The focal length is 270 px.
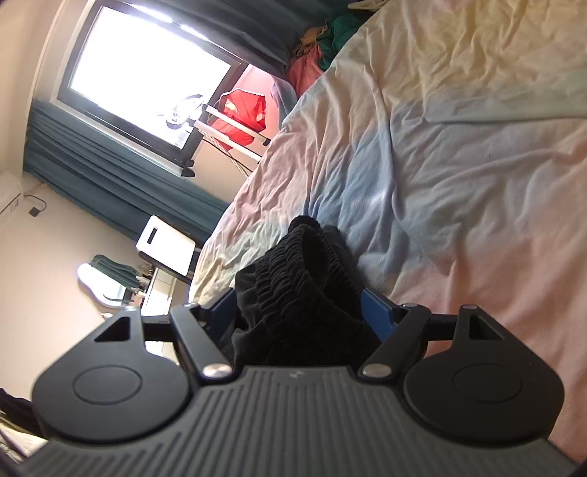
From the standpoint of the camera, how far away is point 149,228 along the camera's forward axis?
4.883ft

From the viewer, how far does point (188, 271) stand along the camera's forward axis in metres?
1.565

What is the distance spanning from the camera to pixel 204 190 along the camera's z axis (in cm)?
196.3

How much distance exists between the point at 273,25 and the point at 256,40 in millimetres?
201

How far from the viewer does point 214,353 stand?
6.5 cm

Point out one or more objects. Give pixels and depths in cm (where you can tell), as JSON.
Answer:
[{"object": "bed", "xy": [459, 154], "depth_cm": 23.4}, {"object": "elastic waistband", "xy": [294, 264]}]

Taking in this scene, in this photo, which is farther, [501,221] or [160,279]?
[160,279]

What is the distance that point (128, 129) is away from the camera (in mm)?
1740

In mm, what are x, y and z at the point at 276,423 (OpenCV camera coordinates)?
(-4, 37, 41)

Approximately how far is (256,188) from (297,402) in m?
0.707

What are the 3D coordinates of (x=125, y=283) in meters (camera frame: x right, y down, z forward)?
(-1.296, 0.416, 1.718)

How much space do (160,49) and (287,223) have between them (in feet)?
6.081

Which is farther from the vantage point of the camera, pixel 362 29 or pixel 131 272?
pixel 131 272

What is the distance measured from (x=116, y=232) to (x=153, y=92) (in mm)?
1216

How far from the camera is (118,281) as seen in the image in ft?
5.512

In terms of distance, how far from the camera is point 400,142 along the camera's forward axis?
31.7cm

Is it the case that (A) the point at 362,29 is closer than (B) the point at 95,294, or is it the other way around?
(A) the point at 362,29

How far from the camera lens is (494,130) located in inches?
8.06
